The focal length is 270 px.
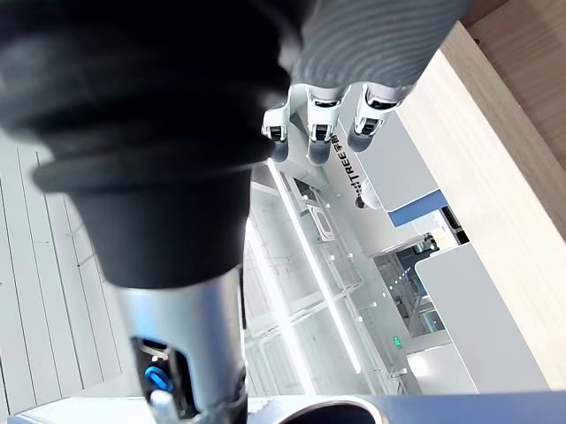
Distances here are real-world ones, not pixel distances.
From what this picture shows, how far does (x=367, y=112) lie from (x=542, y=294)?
0.668 ft

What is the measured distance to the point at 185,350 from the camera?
0.218 ft

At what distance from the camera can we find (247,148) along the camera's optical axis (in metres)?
0.062

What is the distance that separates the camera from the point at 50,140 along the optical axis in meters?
0.048

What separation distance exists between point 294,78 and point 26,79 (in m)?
0.067

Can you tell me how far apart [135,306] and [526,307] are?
0.313 m

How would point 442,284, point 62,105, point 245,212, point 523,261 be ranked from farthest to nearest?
1. point 442,284
2. point 523,261
3. point 245,212
4. point 62,105

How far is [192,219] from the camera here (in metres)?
0.057

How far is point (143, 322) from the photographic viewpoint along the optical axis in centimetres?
6.5

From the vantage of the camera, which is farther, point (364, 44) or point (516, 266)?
point (516, 266)

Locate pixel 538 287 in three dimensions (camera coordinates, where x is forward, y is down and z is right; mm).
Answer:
(199, 50, 200)

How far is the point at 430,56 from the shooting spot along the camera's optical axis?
0.085 m

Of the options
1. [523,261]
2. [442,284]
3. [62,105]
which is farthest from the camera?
[442,284]

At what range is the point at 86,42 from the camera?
0.133 ft

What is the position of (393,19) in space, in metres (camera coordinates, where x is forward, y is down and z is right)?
(0.067, -0.051, 0.030)

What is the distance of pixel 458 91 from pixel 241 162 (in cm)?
16.5

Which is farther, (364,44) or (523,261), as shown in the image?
(523,261)

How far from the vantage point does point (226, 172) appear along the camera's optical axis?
2.32 inches

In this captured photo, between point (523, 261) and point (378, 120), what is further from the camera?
point (523, 261)

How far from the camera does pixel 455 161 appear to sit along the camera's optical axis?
0.234m

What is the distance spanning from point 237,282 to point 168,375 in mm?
30

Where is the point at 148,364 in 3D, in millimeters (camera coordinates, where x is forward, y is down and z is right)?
(70, 37, -33)
